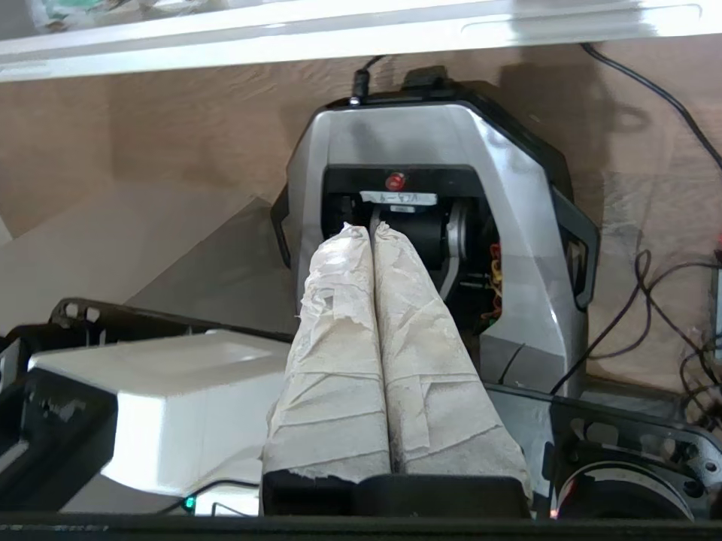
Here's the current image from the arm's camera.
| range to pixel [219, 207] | 1264 mm |
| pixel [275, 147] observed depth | 1182 mm |
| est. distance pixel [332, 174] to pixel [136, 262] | 558 mm |
